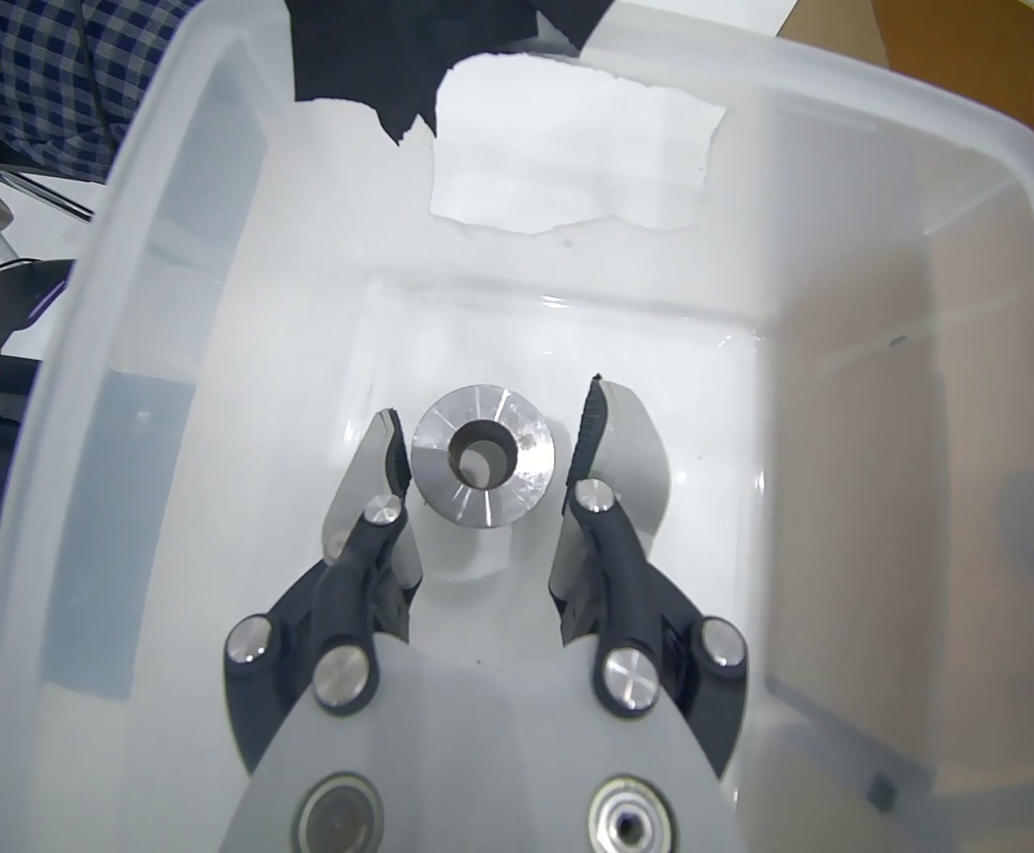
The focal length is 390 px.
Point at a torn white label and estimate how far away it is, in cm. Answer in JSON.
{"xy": [565, 145], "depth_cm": 9.5}
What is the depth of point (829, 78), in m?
0.071
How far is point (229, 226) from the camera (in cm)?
8.4
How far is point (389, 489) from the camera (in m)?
0.095
